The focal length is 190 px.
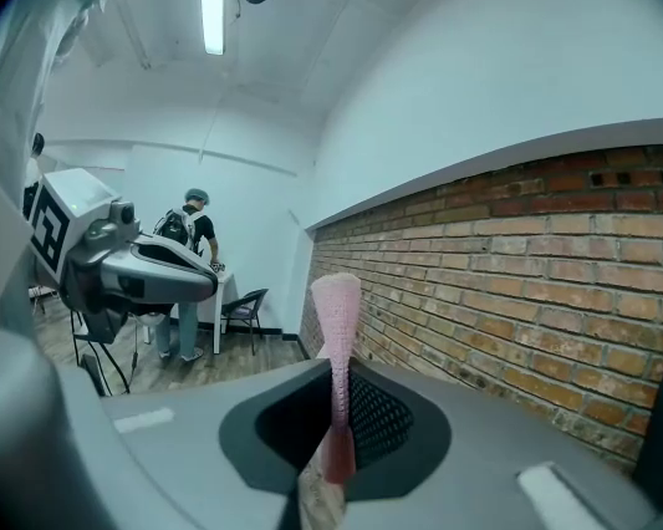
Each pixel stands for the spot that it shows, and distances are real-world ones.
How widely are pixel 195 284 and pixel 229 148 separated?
2652mm

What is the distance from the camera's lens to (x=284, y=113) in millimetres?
2180

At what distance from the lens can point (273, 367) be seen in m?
1.639

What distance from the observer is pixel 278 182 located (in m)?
2.262

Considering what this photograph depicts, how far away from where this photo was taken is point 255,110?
2049mm

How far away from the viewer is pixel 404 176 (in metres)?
0.684

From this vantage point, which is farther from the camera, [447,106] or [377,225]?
[377,225]

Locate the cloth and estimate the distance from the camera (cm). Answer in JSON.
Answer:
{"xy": [336, 329], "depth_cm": 10.2}

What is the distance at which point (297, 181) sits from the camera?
2.341 meters

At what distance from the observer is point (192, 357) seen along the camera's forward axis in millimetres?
1366

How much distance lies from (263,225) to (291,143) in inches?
46.70

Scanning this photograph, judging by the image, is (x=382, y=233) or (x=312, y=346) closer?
(x=382, y=233)

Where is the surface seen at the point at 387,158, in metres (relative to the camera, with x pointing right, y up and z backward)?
(0.266, 0.520, -0.817)

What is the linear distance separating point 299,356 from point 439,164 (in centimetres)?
210.3

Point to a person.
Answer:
(193, 237)

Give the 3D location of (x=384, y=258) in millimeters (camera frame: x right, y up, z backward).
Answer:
(283, 37, -965)

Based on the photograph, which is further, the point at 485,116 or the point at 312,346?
the point at 312,346

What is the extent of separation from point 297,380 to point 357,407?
0.120 feet

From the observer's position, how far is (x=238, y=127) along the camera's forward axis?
6.587ft
